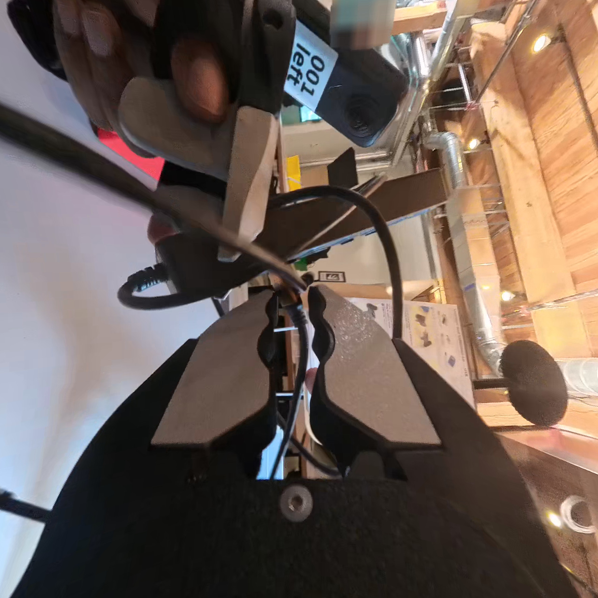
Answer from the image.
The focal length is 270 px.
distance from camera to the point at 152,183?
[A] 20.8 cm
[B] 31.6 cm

[B]

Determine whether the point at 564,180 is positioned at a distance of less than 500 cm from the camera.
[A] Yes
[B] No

[A]

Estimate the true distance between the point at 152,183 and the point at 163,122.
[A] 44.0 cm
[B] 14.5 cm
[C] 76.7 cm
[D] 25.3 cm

[D]

